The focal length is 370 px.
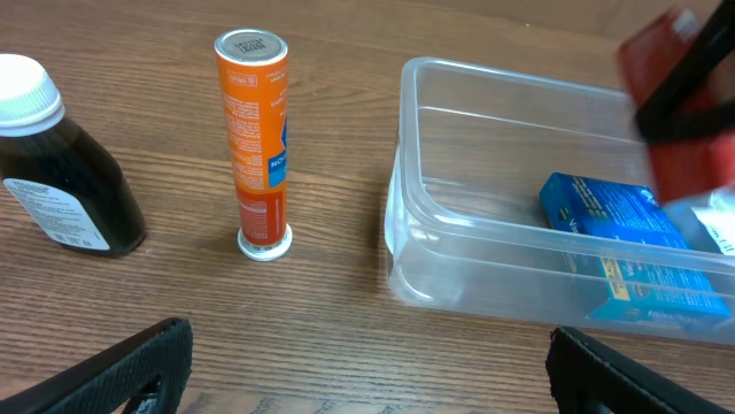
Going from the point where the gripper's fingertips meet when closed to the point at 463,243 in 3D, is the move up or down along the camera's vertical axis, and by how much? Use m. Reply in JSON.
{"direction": "up", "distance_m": 0.018}

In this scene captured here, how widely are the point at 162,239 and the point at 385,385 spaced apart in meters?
0.16

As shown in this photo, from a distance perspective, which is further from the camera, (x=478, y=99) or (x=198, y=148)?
(x=198, y=148)

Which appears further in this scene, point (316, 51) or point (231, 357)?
point (316, 51)

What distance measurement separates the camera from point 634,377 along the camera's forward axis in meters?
0.07

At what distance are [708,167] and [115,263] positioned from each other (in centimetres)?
31.0

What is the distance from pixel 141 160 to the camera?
0.893ft

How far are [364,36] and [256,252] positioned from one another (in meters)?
0.32

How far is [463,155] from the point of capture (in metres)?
0.28

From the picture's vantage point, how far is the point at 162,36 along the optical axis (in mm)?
377

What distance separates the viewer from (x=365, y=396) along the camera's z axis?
198 millimetres

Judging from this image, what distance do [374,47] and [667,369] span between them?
1.295ft

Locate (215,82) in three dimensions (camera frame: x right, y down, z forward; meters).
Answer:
(-0.143, -0.117, 0.344)

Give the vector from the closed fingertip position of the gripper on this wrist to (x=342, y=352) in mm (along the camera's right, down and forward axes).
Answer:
(-14, 47, 114)

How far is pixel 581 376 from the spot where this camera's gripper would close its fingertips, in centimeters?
5.0

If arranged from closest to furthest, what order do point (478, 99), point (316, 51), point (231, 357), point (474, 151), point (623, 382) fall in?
point (623, 382) → point (231, 357) → point (478, 99) → point (474, 151) → point (316, 51)

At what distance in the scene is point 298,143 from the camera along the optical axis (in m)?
0.31

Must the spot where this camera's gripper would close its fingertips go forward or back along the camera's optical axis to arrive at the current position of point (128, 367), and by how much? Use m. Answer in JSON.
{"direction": "back", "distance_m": 0.023}

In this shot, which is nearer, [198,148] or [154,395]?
[154,395]

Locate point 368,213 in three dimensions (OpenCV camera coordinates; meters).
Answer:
(-0.001, 0.004, 0.276)

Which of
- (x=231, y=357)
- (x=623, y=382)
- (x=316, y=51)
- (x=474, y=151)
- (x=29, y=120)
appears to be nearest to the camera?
(x=623, y=382)

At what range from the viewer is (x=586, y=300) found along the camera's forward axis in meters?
0.21

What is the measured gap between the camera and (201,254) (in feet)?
0.76

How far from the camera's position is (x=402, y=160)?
0.529 feet

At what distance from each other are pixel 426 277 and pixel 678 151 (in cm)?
13.3

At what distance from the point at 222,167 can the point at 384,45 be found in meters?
0.26

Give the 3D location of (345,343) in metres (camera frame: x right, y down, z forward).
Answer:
(-0.014, 0.077, 0.213)
